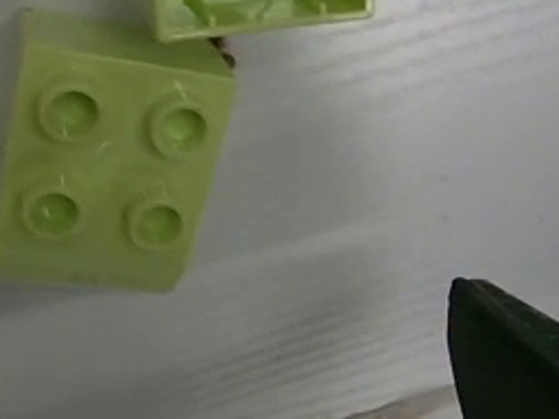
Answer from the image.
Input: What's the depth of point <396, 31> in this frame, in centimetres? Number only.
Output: 15.2
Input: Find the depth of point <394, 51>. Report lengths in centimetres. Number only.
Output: 15.3
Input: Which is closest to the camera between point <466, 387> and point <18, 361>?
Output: point <466, 387>
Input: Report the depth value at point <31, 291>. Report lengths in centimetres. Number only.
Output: 15.5
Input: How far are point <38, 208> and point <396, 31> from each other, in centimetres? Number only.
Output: 6.9
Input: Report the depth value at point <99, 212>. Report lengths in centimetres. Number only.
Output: 13.1
